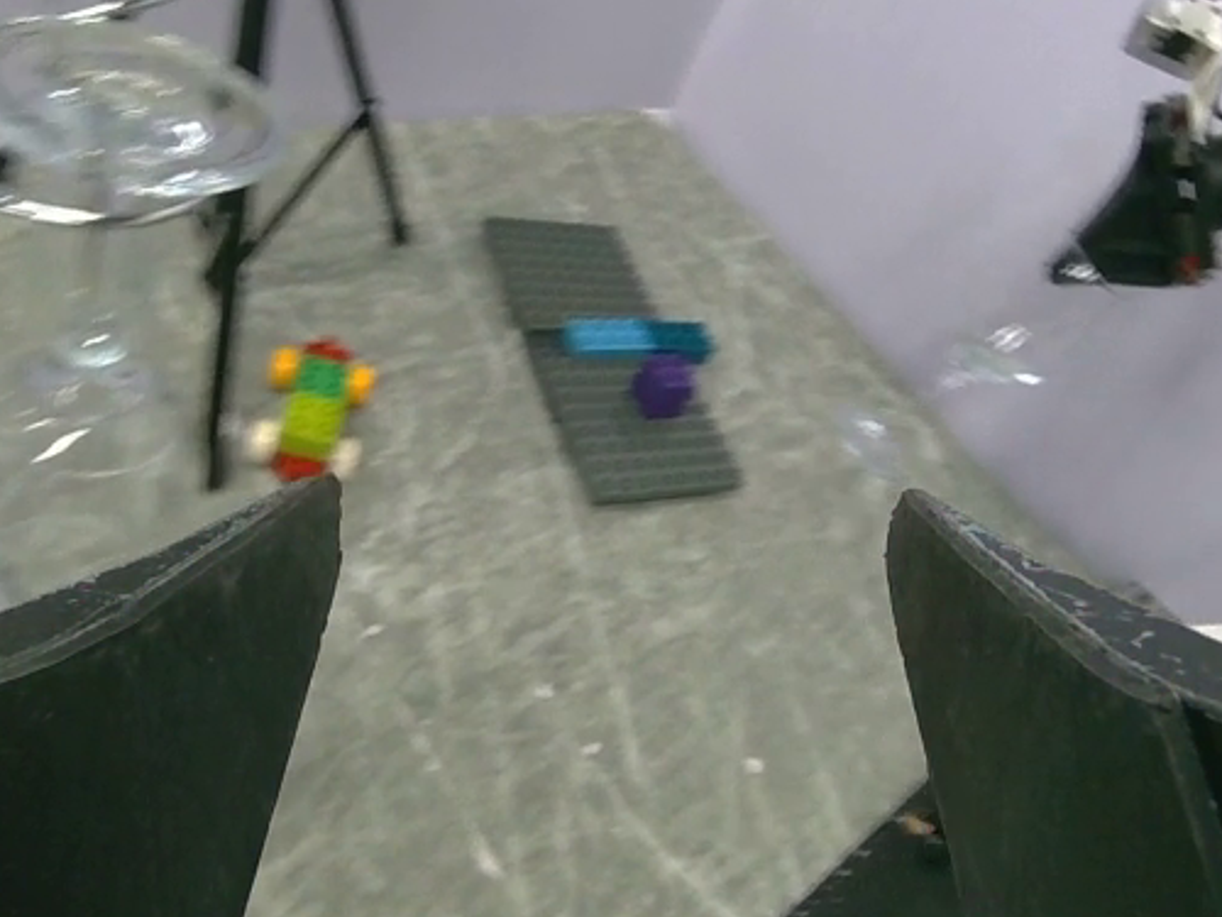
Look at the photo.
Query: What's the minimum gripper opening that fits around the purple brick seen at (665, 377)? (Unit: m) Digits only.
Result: 0.049
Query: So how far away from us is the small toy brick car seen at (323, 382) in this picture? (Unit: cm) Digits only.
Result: 58.5
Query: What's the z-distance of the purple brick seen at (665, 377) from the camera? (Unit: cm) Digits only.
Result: 70.4
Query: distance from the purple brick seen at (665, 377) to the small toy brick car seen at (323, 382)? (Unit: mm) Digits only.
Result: 243
